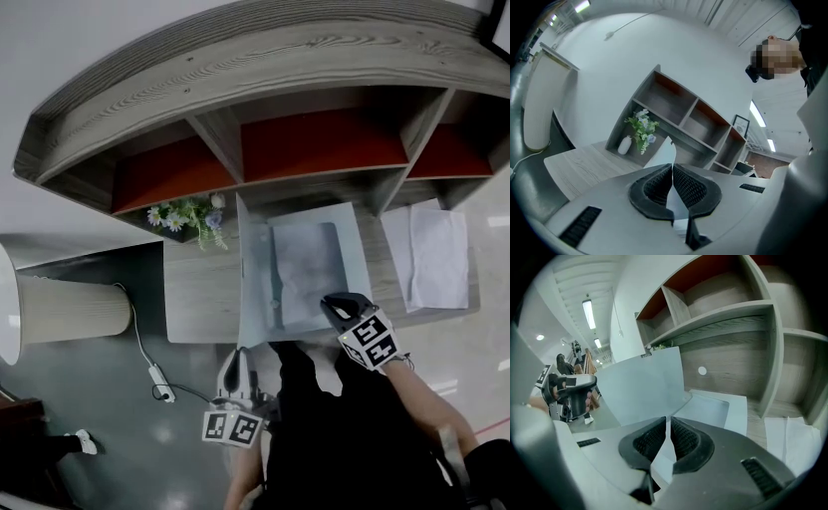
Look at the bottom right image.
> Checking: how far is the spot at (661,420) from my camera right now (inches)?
4 inches
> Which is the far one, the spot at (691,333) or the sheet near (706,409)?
the spot at (691,333)
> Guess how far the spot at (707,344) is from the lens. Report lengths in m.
0.31 meters
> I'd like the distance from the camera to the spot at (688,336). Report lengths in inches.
14 inches
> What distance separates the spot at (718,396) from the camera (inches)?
10 inches
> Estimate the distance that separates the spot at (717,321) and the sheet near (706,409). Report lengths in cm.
35 centimeters
